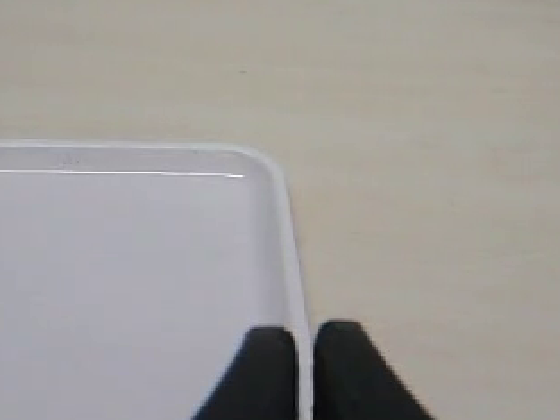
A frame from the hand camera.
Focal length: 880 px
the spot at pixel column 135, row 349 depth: 38 cm
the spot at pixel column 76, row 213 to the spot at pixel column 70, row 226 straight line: 1 cm
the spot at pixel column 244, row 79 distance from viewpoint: 56 cm
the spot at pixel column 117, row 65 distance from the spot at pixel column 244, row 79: 8 cm
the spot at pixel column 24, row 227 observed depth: 43 cm
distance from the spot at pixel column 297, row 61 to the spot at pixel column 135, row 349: 27 cm
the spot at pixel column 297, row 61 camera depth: 58 cm
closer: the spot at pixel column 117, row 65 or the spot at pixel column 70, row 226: the spot at pixel column 70, row 226
